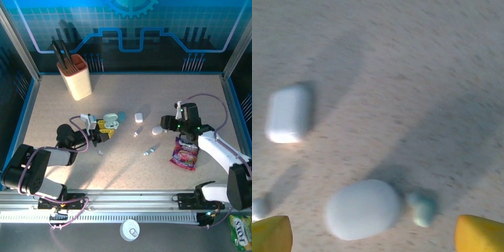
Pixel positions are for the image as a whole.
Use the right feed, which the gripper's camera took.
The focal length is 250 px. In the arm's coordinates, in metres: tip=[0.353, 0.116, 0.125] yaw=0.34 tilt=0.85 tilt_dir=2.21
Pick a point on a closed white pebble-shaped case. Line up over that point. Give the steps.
Closed white pebble-shaped case: at (361, 208)
Spot straight below the gripper: (417, 226)
Offset right in the picture: about -0.037 m
Offset up in the picture: about 0.012 m
Picture right, in the arm's axes = (cos(yaw), sin(yaw)) = (cos(0.34), sin(0.34)) = (0.943, 0.333)
Picture up, in the arm's axes = (-sin(yaw), cos(yaw)) = (-0.333, 0.943)
Move = offset right * picture right + offset up * picture up = -0.037 * (0.943, 0.333) + 0.012 * (-0.333, 0.943) = (-0.039, -0.001) m
Target = tip + move = (0.353, 0.116) + (-0.039, -0.001) = (0.314, 0.115) m
Distance to move = sqrt((-0.039)^2 + (-0.001)^2) = 0.039 m
Lined up already (within 0.02 m)? 0.039 >= 0.02, so no
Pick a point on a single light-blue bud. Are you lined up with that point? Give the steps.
Single light-blue bud: at (422, 208)
Spot straight below the gripper: (417, 226)
Offset right in the picture: about 0.004 m
Offset up in the picture: about 0.012 m
Picture right, in the arm's axes = (cos(yaw), sin(yaw)) = (cos(0.34), sin(0.34)) = (0.943, 0.333)
Picture up, in the arm's axes = (-sin(yaw), cos(yaw)) = (-0.333, 0.943)
Move = offset right * picture right + offset up * picture up = 0.004 * (0.943, 0.333) + 0.012 * (-0.333, 0.943) = (0.000, 0.013) m
Target = tip + move = (0.353, 0.116) + (0.000, 0.013) = (0.353, 0.129) m
Distance to move = sqrt(0.000^2 + 0.013^2) = 0.013 m
Lined up (within 0.02 m)? 0.013 < 0.02, so yes
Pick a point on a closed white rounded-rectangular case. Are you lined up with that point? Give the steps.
Closed white rounded-rectangular case: at (289, 112)
Spot straight below the gripper: (417, 226)
Offset right in the picture: about -0.112 m
Offset up in the picture: about 0.102 m
Picture right, in the arm's axes = (cos(yaw), sin(yaw)) = (cos(0.34), sin(0.34)) = (0.943, 0.333)
Picture up, in the arm's axes = (-sin(yaw), cos(yaw)) = (-0.333, 0.943)
Move = offset right * picture right + offset up * picture up = -0.112 * (0.943, 0.333) + 0.102 * (-0.333, 0.943) = (-0.140, 0.059) m
Target = tip + move = (0.353, 0.116) + (-0.140, 0.059) = (0.213, 0.175) m
Distance to move = sqrt((-0.140)^2 + 0.059^2) = 0.152 m
Lined up (within 0.02 m)? 0.152 >= 0.02, so no
